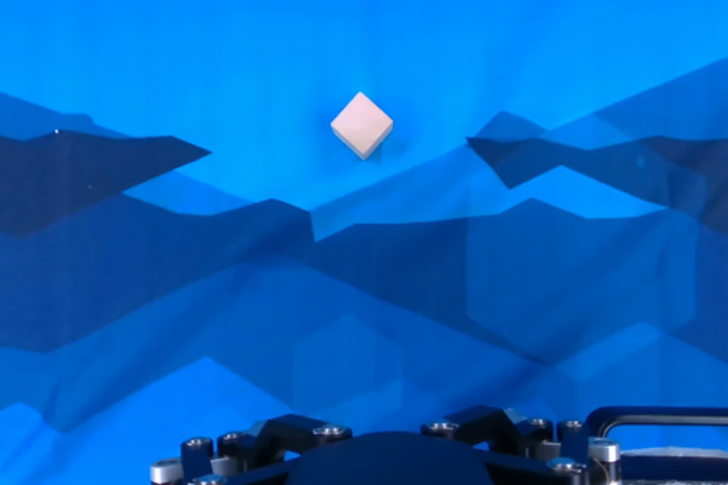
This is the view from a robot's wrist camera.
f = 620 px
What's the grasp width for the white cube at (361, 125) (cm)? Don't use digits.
Three centimetres.

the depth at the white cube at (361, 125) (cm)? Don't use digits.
Forty-two centimetres.

